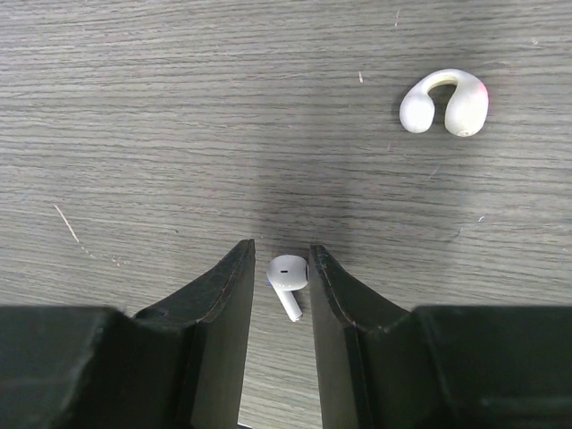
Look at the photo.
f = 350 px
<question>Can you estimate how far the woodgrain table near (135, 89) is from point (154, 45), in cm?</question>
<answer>2.2 centimeters</answer>
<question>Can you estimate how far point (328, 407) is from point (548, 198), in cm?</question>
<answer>10.4 centimeters</answer>
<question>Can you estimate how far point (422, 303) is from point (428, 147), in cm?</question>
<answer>6.3 centimeters</answer>
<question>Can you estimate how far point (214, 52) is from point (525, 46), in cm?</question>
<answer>11.4 centimeters</answer>
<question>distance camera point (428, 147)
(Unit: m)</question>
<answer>0.130 meters</answer>
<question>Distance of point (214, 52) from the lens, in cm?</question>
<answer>14.5 centimeters</answer>
